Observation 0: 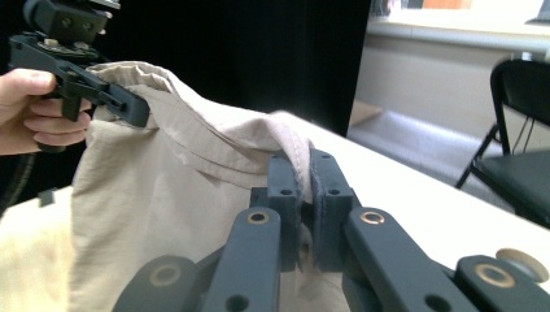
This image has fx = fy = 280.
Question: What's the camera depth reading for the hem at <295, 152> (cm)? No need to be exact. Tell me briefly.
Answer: It's 10 centimetres away.

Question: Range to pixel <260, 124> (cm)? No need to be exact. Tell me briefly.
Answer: That's 11 centimetres.

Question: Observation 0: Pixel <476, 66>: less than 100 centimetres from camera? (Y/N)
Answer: N

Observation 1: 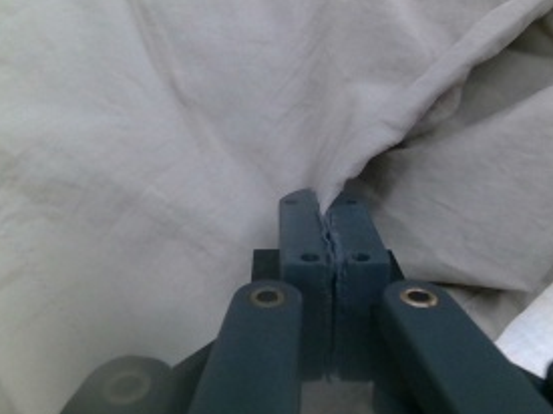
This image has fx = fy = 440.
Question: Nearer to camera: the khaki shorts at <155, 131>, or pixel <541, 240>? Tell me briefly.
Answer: Pixel <541, 240> is nearer the lens.

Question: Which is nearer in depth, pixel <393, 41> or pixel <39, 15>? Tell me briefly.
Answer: Pixel <393, 41> is closer to the camera.

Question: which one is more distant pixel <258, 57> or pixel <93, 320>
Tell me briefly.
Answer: Pixel <258, 57> is further.

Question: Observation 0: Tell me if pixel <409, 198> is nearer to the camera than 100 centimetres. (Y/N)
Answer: Y

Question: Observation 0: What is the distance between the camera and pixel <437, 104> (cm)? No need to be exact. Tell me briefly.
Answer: Roughly 152 centimetres from the viewpoint.

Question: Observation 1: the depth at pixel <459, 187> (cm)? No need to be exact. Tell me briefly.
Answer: Close to 12 centimetres.

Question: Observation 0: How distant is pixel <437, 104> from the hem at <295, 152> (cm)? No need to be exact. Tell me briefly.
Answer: Just about 169 centimetres.

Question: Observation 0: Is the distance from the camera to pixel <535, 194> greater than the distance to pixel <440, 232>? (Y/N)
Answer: Y

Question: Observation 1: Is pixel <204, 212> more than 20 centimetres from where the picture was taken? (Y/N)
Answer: N

